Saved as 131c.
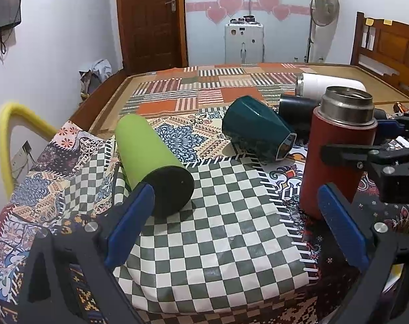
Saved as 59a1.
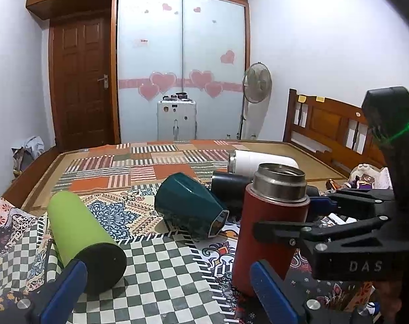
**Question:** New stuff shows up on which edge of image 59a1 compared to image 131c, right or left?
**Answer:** right

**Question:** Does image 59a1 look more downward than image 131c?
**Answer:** no

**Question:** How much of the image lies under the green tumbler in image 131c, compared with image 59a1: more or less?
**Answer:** more

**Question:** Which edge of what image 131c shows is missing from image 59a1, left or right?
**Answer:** left

